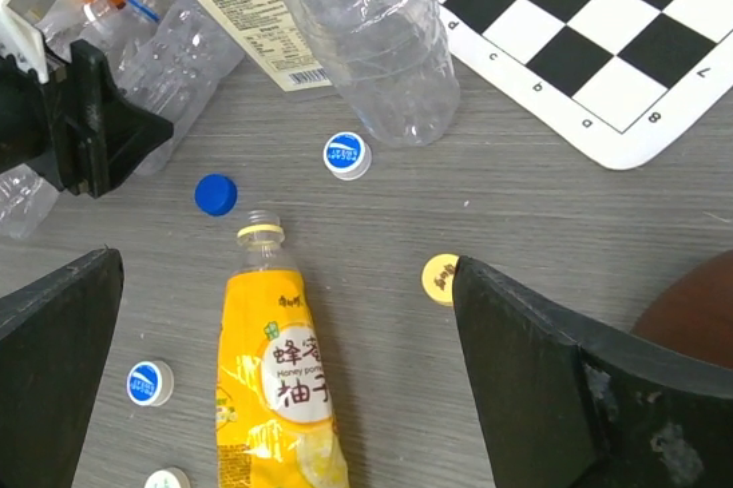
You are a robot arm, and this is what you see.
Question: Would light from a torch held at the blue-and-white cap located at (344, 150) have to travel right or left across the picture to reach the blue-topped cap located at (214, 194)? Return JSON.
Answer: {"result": "left"}

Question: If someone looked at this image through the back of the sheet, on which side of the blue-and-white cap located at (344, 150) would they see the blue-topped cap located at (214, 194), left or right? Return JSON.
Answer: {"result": "right"}

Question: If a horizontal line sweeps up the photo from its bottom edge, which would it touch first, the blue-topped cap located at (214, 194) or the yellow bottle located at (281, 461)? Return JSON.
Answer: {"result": "the yellow bottle"}

